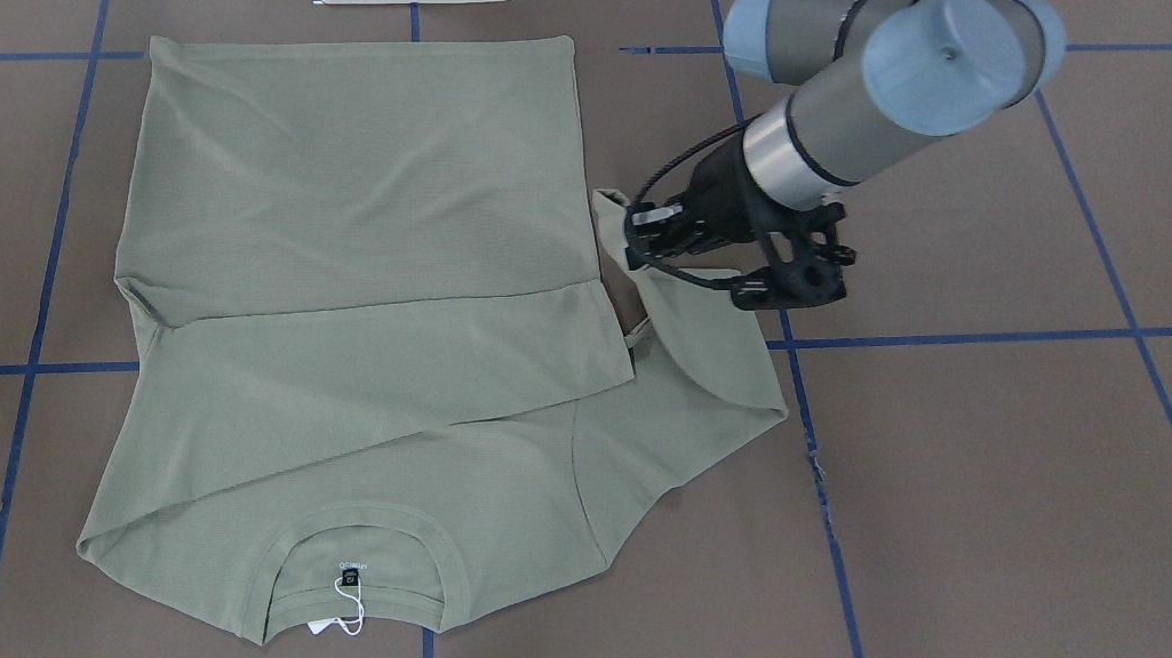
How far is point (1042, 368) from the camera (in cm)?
85.6
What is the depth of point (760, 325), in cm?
86.2
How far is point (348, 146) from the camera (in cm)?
93.8
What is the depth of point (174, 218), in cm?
88.8
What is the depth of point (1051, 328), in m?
0.881
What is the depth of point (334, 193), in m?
0.903
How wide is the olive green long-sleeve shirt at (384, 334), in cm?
51.4
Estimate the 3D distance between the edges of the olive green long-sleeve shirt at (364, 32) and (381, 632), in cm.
68.6
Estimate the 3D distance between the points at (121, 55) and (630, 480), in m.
0.779
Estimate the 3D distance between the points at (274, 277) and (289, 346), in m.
0.083
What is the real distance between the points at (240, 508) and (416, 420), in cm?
18.7
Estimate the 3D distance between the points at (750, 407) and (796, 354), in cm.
8.6
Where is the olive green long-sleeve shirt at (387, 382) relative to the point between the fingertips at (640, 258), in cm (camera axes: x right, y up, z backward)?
-24.1, -12.8, -9.9
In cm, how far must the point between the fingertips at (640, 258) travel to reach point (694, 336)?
17.5
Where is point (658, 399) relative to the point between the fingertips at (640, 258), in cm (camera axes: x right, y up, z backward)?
4.0, -14.7, -10.6
